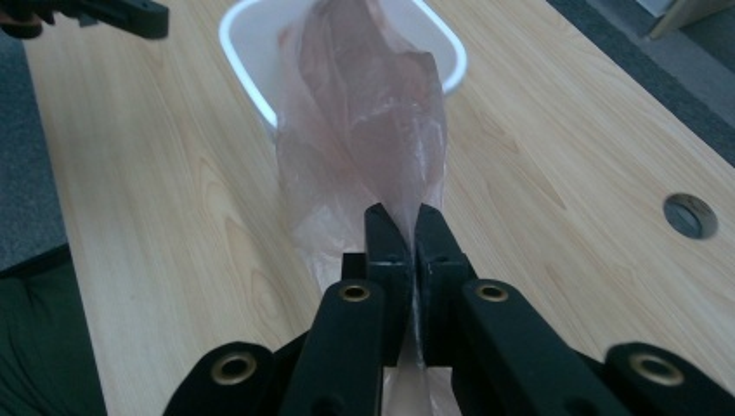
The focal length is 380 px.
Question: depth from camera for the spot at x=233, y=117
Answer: 38.9 cm

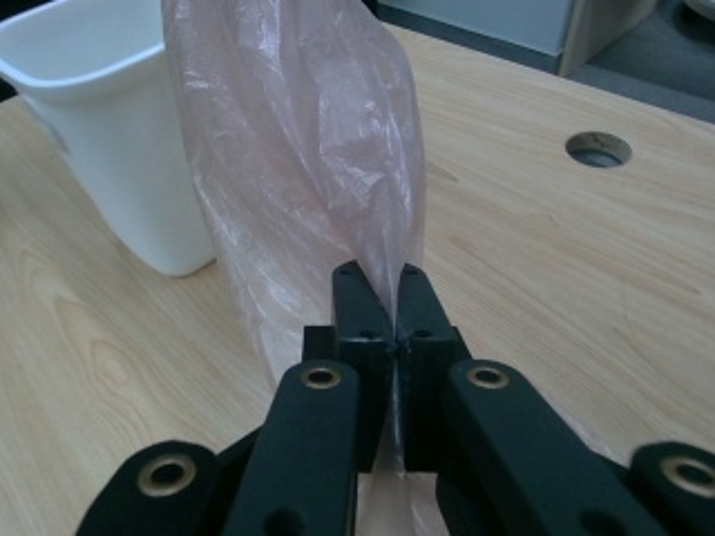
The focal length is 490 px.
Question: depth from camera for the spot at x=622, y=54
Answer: 163.1 cm

